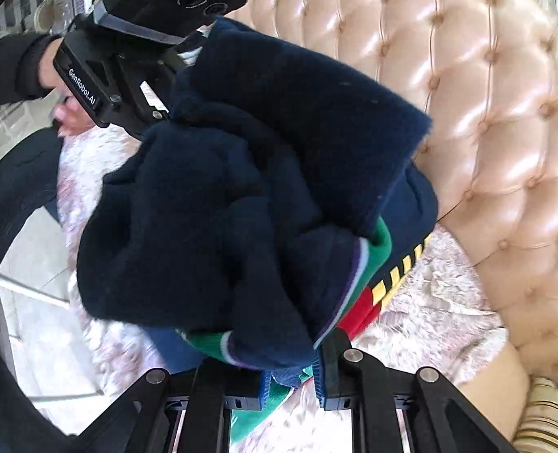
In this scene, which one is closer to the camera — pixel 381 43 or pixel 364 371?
pixel 364 371

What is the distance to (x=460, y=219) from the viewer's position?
42.2cm

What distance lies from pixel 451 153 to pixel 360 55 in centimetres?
30.4

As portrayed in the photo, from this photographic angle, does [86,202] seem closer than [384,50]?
Yes

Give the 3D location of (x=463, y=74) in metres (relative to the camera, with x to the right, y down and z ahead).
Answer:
(0.330, -0.288, 0.300)

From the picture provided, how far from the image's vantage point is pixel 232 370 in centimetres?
7.0

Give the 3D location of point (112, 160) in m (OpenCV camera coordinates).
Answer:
(-0.269, -0.110, 0.329)

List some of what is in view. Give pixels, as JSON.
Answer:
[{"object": "glossy peach tufted sofa", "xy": [517, 144]}]

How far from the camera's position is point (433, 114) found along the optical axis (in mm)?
392

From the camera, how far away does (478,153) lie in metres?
0.342

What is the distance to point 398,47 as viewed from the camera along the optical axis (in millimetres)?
378

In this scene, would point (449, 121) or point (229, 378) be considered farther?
point (449, 121)

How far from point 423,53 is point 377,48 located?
115 mm

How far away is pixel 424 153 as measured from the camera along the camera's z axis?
0.445 m

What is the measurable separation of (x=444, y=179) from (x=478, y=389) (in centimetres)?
41.1

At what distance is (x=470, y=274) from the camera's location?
0.365m

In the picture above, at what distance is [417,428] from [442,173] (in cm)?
51.1

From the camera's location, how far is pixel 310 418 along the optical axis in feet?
0.601
